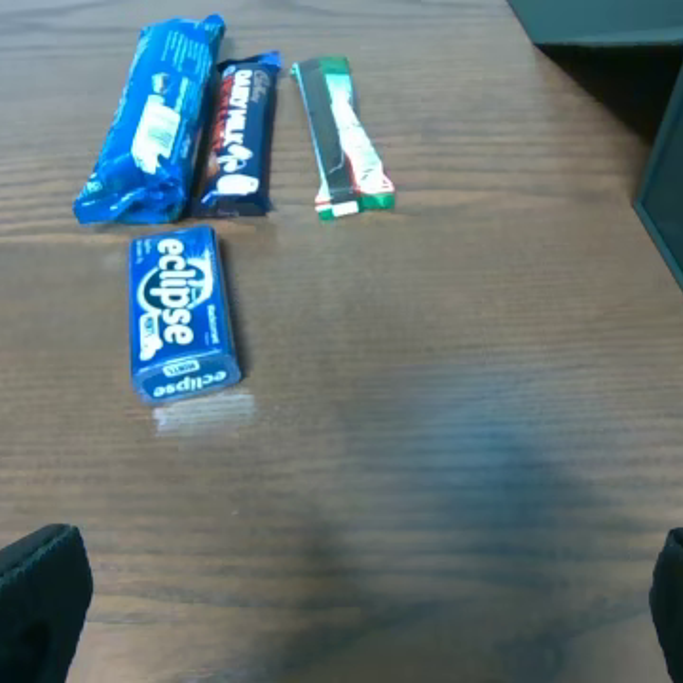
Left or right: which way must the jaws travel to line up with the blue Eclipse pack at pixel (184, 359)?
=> left
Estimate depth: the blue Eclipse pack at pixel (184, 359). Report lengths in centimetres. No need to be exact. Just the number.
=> 23
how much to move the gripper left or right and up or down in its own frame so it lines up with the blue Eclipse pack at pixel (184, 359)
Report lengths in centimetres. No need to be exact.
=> left: 7 / down: 4
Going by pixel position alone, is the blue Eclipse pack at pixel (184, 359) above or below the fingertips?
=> above
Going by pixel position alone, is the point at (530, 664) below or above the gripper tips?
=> below
